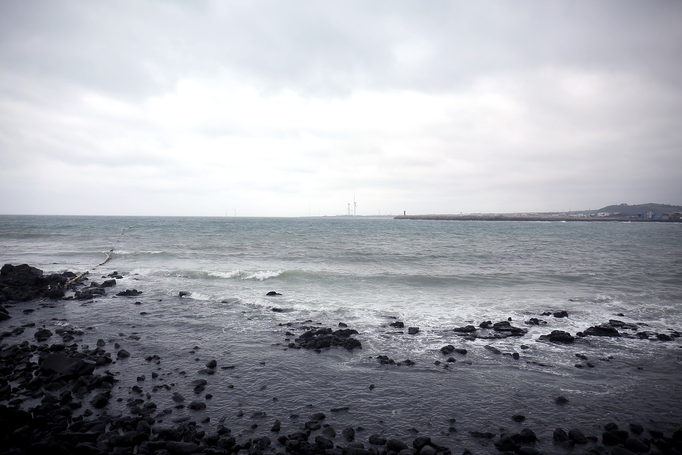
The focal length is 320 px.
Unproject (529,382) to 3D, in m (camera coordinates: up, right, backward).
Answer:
(-4.26, 5.18, -8.91)

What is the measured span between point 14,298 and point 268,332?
1472cm

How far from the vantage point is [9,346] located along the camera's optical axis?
1041 centimetres

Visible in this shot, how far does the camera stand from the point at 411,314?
15.1 meters

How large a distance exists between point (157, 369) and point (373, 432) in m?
6.57

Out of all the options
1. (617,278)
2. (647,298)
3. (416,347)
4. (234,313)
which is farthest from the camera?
(617,278)

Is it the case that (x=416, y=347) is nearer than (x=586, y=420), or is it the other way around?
(x=586, y=420)

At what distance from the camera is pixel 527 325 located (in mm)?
13703

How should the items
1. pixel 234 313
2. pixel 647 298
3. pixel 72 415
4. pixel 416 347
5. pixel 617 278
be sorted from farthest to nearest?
pixel 617 278 > pixel 647 298 > pixel 234 313 > pixel 416 347 > pixel 72 415

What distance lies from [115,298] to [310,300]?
34.6 feet

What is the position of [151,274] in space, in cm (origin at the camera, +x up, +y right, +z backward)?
(-358, -1430, -2452)

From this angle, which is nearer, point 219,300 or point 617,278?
point 219,300

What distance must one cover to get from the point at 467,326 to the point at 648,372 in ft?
17.7

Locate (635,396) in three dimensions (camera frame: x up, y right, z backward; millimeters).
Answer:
(-4273, 7484, -8242)

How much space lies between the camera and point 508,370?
9.65 metres

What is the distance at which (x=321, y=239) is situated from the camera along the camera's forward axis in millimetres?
53125

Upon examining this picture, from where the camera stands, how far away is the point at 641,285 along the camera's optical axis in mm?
20953

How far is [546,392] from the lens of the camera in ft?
27.7

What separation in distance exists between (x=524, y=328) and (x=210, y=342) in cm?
1227

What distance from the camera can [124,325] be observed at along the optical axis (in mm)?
13211

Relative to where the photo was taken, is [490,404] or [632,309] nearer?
[490,404]

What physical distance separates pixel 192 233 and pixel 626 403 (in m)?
65.6

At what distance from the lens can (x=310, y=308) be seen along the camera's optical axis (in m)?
16.3
